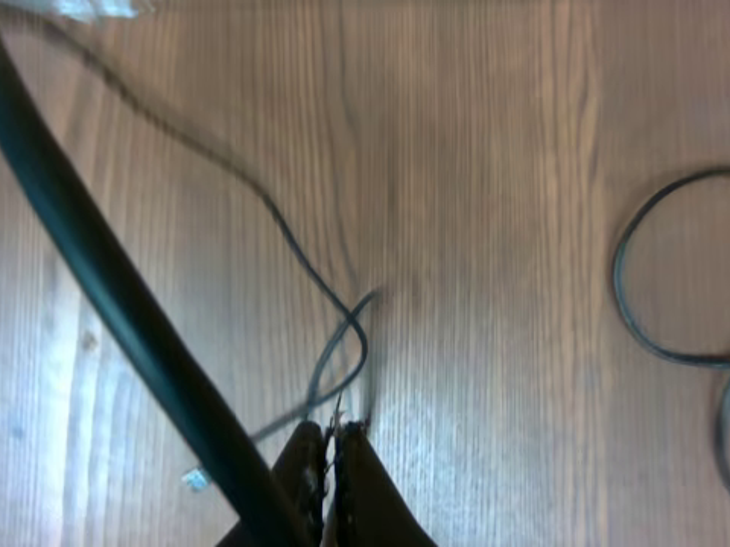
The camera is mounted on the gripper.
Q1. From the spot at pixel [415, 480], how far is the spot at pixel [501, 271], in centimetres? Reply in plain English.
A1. Measured point to point, the spot at pixel [415, 480] and the spot at pixel [501, 271] are 14.9 centimetres apart.

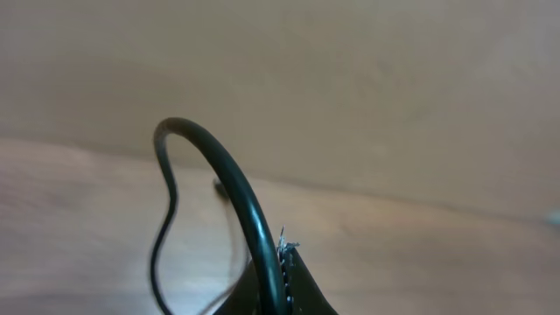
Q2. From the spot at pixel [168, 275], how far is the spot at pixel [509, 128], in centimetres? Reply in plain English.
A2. Measured point to point, the spot at pixel [168, 275] and the spot at pixel [509, 128] are 51.2 centimetres apart.

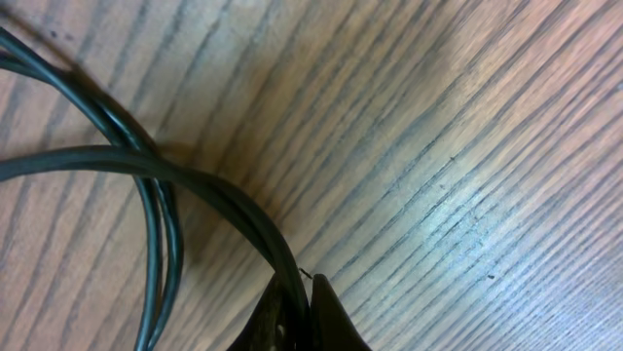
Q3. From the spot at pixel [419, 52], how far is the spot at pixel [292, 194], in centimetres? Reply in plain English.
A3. Measured point to point, the spot at pixel [419, 52] and the spot at pixel [292, 194] are 6.1 centimetres apart.

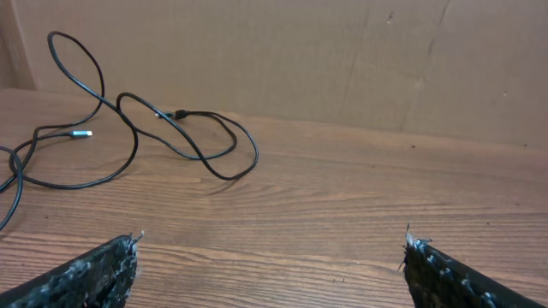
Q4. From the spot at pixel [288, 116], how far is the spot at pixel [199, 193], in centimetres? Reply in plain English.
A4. Measured point to point, the spot at pixel [288, 116] and the spot at pixel [199, 193] are 31.6 centimetres apart.

